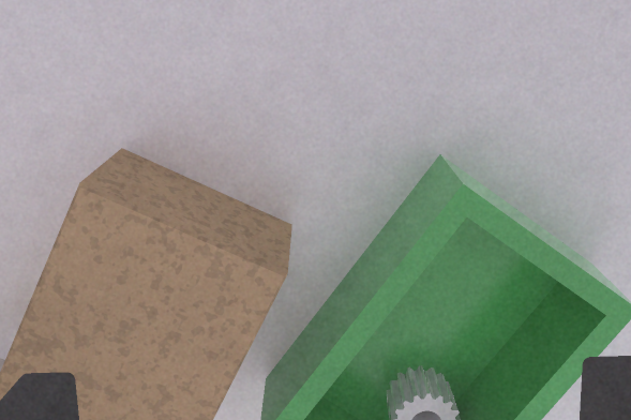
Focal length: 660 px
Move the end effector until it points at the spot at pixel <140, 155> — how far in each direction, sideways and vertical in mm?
62 mm to the left, 24 mm up.

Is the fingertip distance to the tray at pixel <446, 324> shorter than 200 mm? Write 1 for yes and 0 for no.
1

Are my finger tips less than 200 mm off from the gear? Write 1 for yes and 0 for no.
1

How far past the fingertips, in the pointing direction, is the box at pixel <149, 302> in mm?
74 mm.

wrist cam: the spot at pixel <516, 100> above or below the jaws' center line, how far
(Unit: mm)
42 mm up.

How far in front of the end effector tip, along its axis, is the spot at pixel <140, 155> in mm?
114 mm.

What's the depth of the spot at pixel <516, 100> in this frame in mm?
220 mm.

